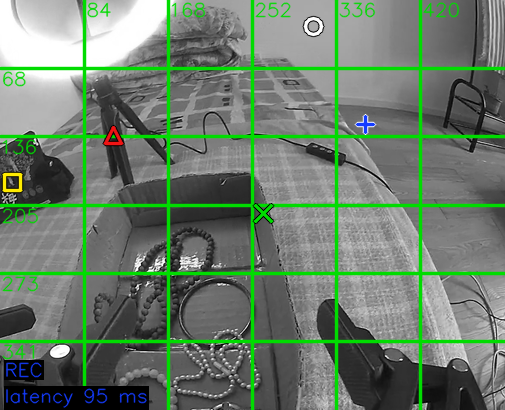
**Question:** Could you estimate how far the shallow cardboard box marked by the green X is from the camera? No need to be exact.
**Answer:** about 25 cm

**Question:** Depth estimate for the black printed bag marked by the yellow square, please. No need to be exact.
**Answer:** about 33 cm

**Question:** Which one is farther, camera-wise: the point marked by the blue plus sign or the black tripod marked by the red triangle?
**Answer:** the point marked by the blue plus sign

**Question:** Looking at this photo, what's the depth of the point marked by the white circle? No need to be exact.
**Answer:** about 125 cm

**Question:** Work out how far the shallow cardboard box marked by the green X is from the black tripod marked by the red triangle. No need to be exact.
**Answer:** about 24 cm

